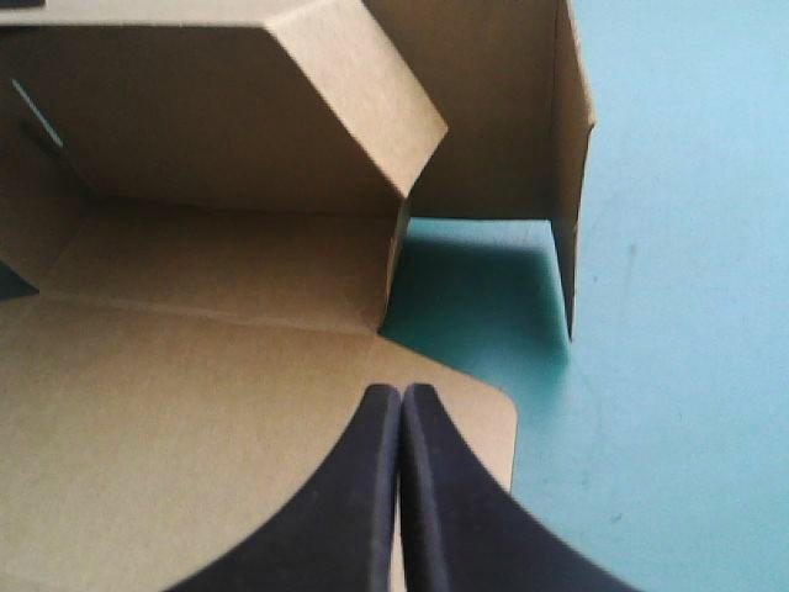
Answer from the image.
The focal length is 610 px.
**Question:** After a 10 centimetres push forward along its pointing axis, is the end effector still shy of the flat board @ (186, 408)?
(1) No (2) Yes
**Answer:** 2

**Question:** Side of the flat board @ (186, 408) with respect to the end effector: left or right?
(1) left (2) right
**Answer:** 1

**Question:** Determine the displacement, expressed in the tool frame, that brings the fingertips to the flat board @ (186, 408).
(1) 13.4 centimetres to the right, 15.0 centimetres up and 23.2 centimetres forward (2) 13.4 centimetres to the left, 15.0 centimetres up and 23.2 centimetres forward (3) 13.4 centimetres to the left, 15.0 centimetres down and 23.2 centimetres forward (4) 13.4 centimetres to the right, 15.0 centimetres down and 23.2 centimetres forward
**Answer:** 3

